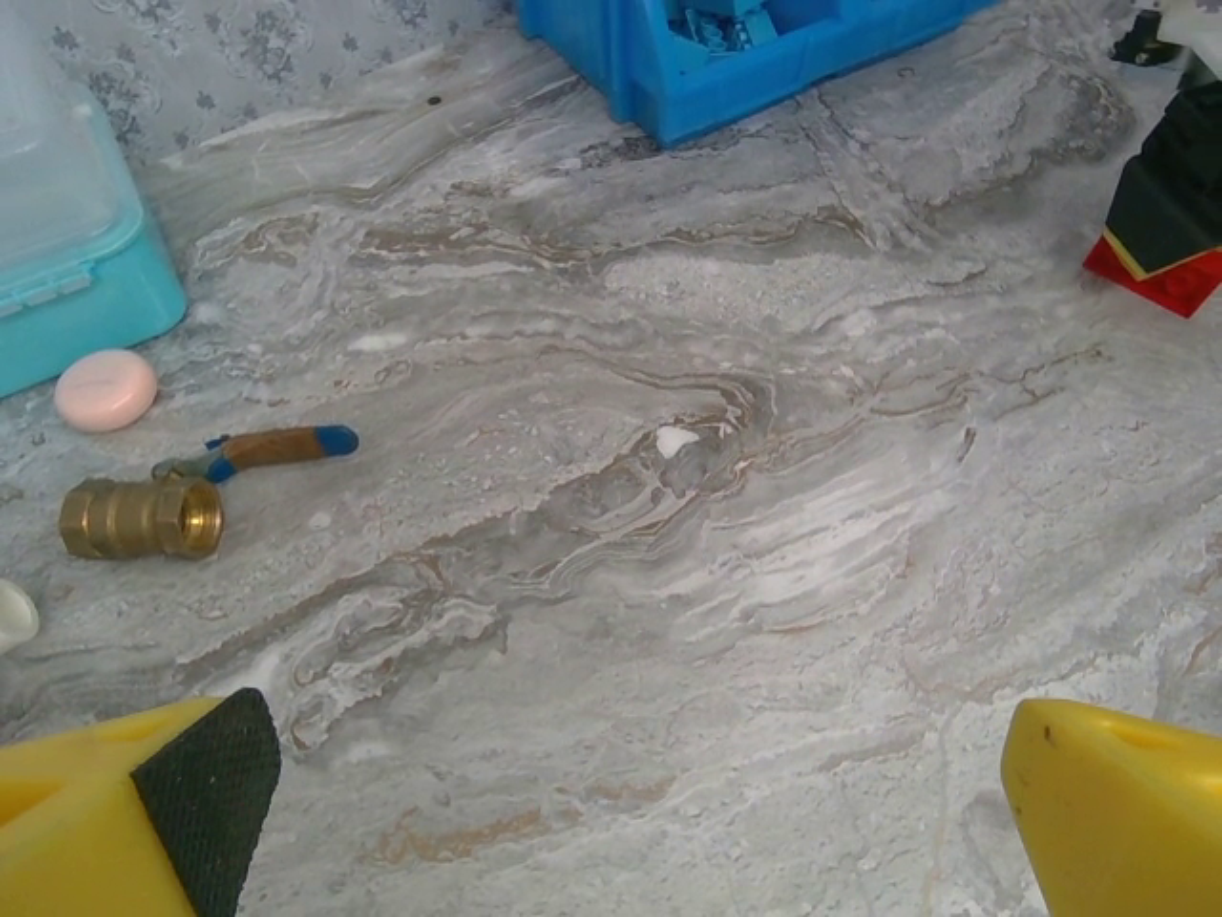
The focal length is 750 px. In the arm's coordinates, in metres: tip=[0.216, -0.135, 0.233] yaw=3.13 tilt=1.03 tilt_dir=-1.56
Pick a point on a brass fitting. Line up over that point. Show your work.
Brass fitting: at (111, 520)
Going straight down, the gripper lands at: (652, 880)
Error right in the image ≈ -0.238 m
Error up in the image ≈ 0.137 m
Image right, in the arm's axes = (cos(yaw), sin(yaw)) = (cos(3.13), sin(3.13)) = (-1.000, 0.012)
Image up, in the arm's axes = (-sin(yaw), cos(yaw)) = (-0.012, -1.000)
Move = error right × image right + error up × image up = -0.238 × (-1.000, 0.012) + 0.137 × (-0.012, -1.000) = (0.236, -0.140) m
New position = tip + move = (0.216, -0.135) + (0.236, -0.140) = (0.452, -0.275) m
Length of the move = √(0.236² + (-0.140)²) = 0.274 m
Lined up already (within 0.02 m)? 0.274 ≥ 0.02, so no
